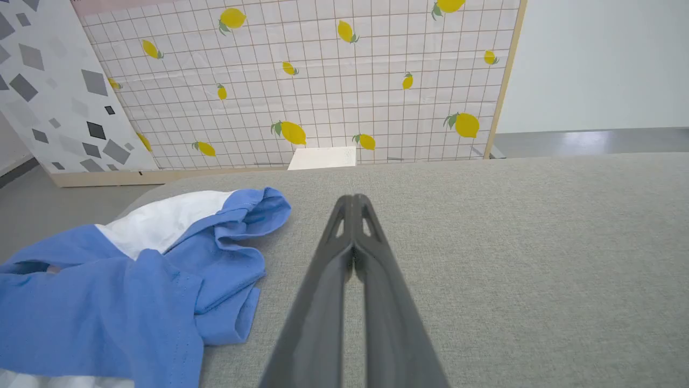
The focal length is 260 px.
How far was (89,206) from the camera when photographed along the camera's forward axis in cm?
107.0

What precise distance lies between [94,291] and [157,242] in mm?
81

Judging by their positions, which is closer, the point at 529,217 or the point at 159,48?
the point at 529,217

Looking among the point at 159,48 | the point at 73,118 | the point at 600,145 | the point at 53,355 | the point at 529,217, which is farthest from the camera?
the point at 600,145

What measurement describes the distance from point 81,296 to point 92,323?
0.080 feet

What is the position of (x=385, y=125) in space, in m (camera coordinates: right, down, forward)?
(0.149, -0.204, 0.917)

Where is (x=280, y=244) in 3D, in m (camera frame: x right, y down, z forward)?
(-0.069, 0.068, 0.301)

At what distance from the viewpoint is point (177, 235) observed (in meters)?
0.287

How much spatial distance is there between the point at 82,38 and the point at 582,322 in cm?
128.9

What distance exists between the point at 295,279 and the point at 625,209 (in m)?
0.390

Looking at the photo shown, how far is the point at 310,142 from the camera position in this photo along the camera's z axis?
0.974 metres

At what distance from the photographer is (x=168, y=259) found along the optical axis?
24.0cm

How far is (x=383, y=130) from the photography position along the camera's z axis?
3.052 feet

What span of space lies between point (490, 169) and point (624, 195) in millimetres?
161

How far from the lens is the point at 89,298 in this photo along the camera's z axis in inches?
7.93

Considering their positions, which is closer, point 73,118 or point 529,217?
point 529,217

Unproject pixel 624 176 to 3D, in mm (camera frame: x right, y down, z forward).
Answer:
(400, -12, 356)

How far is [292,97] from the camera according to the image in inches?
34.52

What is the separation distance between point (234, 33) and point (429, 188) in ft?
2.443

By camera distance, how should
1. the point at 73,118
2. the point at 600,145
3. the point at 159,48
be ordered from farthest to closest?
the point at 600,145, the point at 73,118, the point at 159,48

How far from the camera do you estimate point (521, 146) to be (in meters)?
1.138

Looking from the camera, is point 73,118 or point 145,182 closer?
point 73,118

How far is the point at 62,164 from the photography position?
1098 millimetres
